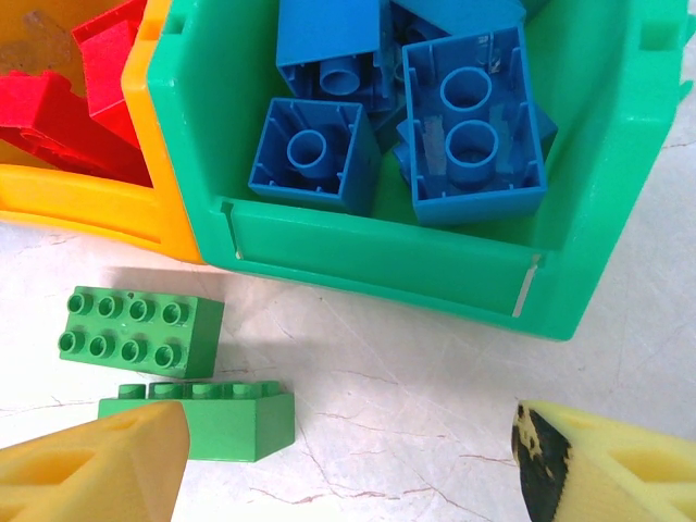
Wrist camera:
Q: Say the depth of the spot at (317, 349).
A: around 168 millimetres
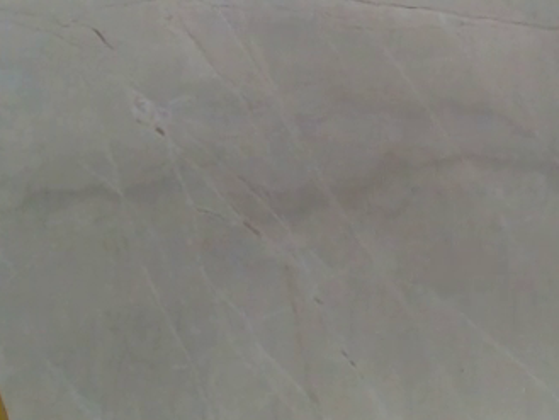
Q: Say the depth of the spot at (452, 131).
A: around 181 millimetres
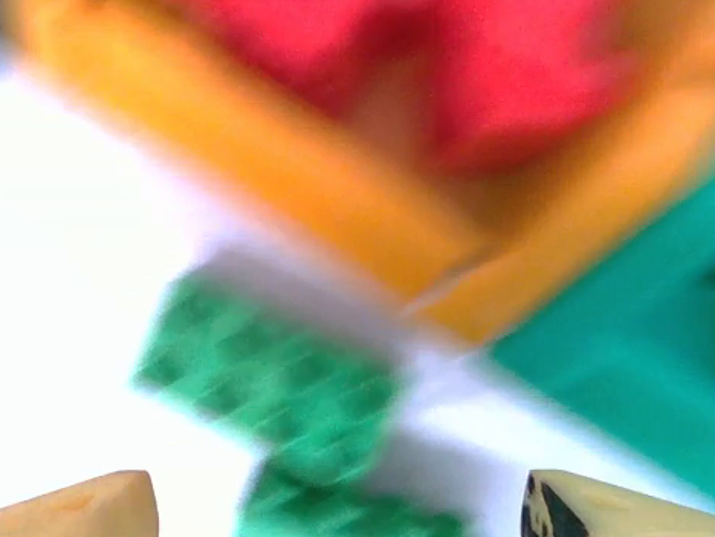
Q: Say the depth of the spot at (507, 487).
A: around 167 millimetres
